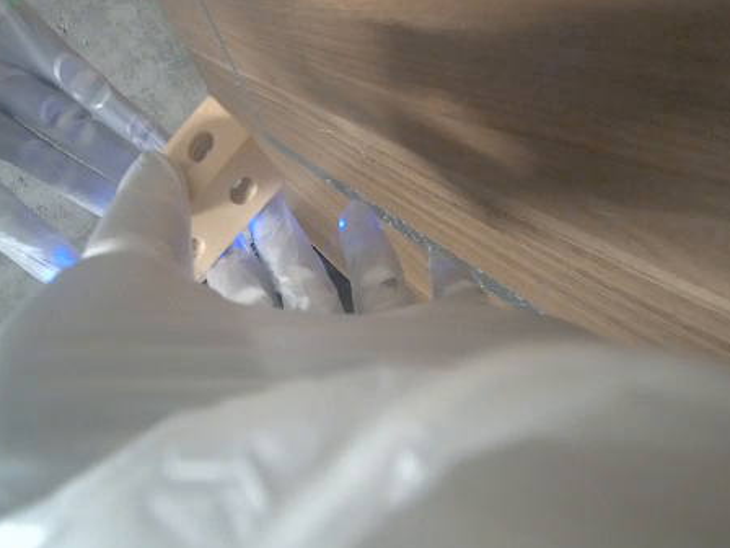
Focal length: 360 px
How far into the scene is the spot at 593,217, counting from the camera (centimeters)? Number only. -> 17.1
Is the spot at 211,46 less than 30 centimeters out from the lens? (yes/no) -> No.
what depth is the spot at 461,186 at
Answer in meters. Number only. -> 0.229
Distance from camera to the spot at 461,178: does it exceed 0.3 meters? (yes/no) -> No.
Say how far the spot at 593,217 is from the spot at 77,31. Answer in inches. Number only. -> 27.2
